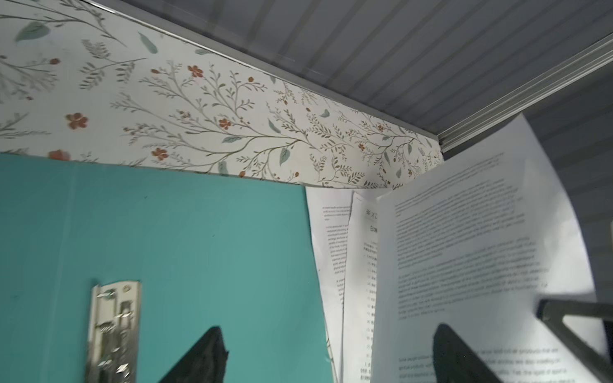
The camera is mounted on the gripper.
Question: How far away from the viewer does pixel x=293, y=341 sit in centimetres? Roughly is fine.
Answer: 33

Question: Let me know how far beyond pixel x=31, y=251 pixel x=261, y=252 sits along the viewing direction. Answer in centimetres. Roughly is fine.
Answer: 10

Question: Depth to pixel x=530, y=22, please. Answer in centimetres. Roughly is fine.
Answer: 45

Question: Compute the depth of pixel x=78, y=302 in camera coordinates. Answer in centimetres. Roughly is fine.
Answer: 24

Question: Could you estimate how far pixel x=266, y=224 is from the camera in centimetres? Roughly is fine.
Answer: 36

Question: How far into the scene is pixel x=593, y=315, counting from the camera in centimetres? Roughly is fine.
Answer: 19

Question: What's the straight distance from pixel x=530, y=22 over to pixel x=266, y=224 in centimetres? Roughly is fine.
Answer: 55

